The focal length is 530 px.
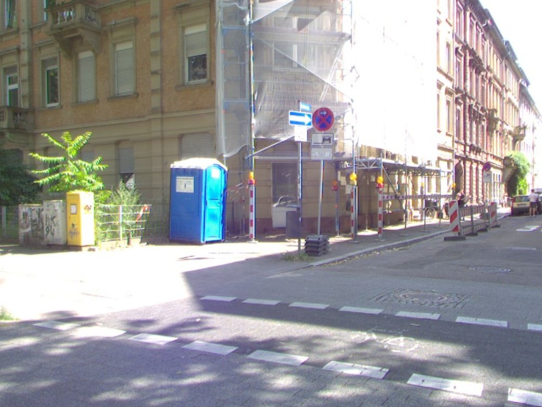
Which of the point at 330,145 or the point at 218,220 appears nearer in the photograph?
the point at 330,145

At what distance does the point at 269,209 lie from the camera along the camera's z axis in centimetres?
1793

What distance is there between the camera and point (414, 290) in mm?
8023

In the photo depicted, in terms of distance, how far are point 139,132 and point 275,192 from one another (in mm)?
5960

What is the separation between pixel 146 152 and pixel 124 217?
6932mm

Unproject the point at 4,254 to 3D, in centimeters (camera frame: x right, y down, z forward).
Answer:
(-618, 114, 1207)

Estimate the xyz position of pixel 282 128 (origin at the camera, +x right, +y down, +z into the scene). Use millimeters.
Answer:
(387, -2440, 17910)

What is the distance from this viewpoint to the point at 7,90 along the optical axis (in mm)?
24335

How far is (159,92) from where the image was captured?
19180mm

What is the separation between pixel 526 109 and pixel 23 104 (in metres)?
70.8

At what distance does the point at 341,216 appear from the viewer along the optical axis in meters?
18.9

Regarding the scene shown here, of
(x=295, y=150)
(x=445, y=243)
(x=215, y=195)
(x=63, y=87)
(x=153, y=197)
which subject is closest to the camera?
(x=215, y=195)

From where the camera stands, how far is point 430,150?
81.0ft

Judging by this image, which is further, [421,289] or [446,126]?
[446,126]

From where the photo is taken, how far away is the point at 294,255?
12.4m

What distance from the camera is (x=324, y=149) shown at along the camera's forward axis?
13.0 m

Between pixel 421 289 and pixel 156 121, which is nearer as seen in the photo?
pixel 421 289

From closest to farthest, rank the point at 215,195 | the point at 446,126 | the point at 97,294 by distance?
the point at 97,294
the point at 215,195
the point at 446,126

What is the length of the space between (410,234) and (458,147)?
18960mm

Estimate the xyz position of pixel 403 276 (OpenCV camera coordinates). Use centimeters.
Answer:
(242, 128, 962)

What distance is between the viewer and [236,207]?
692 inches

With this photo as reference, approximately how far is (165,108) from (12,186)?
5.83 m

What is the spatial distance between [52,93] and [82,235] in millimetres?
13716
